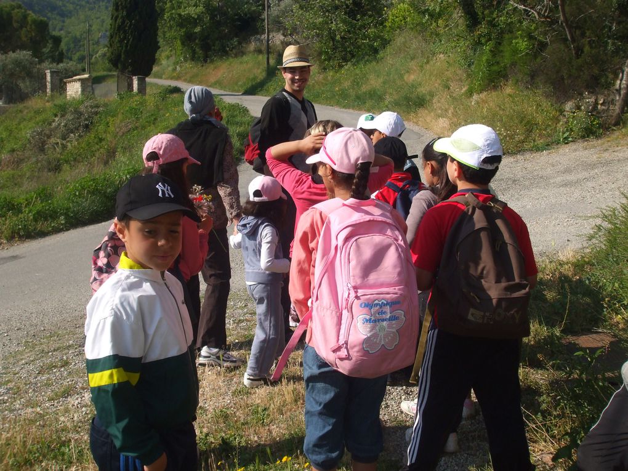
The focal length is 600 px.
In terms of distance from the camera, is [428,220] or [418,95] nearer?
[428,220]

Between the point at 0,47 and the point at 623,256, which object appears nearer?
the point at 623,256

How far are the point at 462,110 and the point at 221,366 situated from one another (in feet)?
43.4

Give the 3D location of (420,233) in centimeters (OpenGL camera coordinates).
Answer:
(49, 1, -273)

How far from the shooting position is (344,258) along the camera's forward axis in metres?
2.39

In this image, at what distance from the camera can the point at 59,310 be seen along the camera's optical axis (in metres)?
6.82

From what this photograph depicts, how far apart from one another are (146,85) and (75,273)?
26.9m

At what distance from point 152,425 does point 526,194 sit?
8.86m

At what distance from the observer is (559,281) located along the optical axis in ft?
17.4

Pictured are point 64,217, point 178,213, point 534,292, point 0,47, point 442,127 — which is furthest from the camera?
point 0,47

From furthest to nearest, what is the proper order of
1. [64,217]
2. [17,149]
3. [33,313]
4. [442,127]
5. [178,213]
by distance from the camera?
1. [17,149]
2. [442,127]
3. [64,217]
4. [33,313]
5. [178,213]

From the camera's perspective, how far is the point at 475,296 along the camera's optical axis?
2.53m

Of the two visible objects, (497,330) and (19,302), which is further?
(19,302)

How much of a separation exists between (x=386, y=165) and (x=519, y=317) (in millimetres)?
1147

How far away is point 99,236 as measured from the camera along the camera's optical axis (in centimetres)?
1005

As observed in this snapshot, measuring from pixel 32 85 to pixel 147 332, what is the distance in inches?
1761

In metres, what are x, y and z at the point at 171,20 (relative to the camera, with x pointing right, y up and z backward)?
(-10.98, 16.60, -45.91)

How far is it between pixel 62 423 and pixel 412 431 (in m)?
2.20

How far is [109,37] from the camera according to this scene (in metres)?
35.0

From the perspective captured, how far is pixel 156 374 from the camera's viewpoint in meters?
2.04

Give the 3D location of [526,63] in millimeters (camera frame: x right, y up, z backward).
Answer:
(5434, 4388, -15227)

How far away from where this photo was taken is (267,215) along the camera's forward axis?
400 centimetres

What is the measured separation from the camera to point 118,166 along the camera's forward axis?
47.1 feet
